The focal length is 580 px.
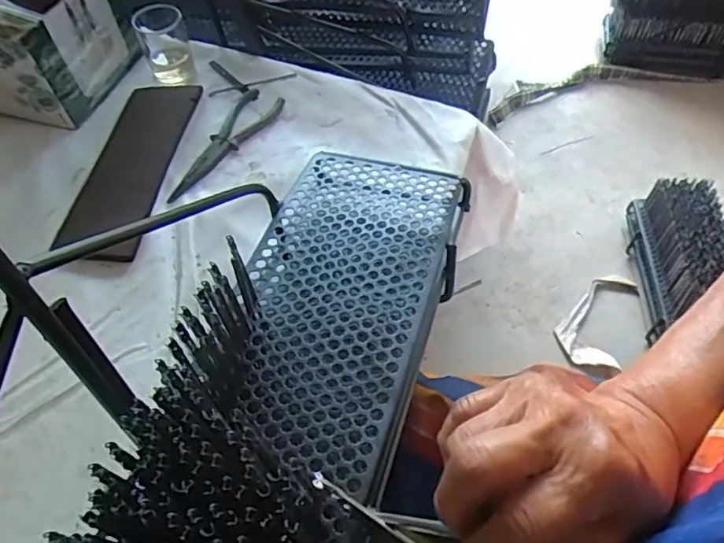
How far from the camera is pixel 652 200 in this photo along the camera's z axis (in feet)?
3.92

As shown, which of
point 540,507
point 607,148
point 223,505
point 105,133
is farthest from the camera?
point 607,148

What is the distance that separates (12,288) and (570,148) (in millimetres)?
1426

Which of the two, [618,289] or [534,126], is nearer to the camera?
[618,289]

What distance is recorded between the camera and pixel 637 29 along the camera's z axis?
155.3 cm

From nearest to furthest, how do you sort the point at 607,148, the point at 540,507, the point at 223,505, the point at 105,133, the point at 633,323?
the point at 540,507 < the point at 223,505 < the point at 105,133 < the point at 633,323 < the point at 607,148

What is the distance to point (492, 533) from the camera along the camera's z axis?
0.24 meters

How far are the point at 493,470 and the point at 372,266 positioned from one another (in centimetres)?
23.4

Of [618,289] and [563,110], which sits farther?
[563,110]

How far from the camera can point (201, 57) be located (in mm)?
770

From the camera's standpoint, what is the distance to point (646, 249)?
3.859ft

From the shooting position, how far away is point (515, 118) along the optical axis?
152.9 cm

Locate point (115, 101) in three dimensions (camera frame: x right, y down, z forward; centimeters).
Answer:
(-30.3, -20.9, 71.9)

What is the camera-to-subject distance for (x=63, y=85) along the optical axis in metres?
0.67

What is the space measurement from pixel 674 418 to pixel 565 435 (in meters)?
0.09

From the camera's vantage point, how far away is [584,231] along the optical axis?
51.35 inches

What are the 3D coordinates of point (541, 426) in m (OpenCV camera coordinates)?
(0.075, 0.065, 0.245)

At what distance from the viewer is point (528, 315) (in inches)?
45.33

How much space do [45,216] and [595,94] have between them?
1.43 m

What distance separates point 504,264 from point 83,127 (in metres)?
0.85

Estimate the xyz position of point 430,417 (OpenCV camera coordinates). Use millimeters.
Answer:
(55, 118, 472)

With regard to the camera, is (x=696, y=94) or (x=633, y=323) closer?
(x=633, y=323)

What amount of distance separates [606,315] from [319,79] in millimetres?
755
